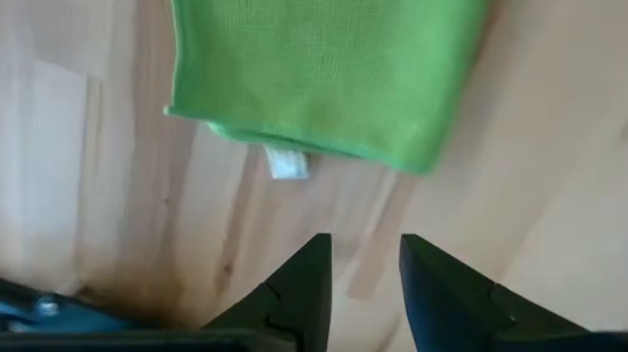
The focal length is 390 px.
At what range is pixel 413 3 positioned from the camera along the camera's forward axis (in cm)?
18.9

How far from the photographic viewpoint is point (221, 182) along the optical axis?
0.243 metres

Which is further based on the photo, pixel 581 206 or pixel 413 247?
pixel 581 206

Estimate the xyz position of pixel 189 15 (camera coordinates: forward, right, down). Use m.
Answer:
(0.202, -0.063, -0.081)

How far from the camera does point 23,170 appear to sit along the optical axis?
0.852 ft

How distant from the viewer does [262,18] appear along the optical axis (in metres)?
0.200

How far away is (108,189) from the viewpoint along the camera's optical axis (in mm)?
256

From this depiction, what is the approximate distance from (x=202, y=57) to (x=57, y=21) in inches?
3.33

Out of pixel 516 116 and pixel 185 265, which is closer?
pixel 516 116

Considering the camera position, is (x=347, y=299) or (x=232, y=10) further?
(x=347, y=299)

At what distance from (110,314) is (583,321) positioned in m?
0.322

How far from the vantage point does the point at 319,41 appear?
202 mm

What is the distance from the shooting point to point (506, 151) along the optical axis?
0.688 ft

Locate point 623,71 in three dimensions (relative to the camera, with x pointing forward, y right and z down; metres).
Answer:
(0.186, 0.155, -0.052)

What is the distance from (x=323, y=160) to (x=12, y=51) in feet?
0.610

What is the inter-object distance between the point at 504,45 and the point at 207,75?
0.153 meters

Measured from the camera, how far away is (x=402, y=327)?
0.265 meters

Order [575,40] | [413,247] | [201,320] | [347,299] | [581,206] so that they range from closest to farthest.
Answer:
[413,247] → [575,40] → [581,206] → [347,299] → [201,320]

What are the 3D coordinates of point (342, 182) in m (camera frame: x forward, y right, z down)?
(0.231, 0.017, 0.004)

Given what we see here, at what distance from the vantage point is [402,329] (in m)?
0.266

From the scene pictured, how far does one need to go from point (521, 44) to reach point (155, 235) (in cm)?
24.5

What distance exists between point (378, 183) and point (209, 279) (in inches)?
5.35

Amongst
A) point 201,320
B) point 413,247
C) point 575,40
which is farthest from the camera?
point 201,320
